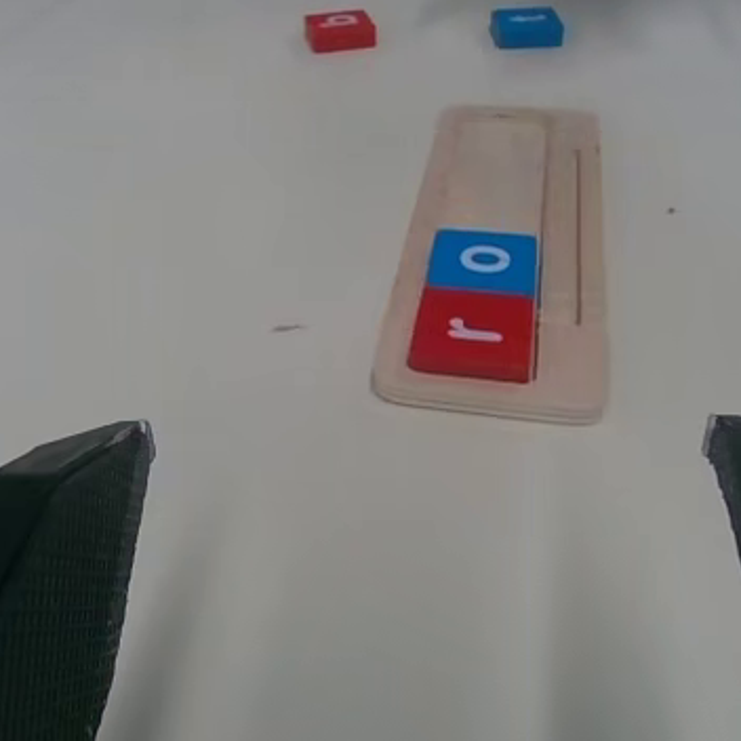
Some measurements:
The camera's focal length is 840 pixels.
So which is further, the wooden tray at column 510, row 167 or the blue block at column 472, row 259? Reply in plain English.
That's the wooden tray.
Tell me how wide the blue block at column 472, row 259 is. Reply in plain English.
My estimate is 0.03 meters.
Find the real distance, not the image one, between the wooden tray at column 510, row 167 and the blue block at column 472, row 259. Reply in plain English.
Just about 0.08 meters.
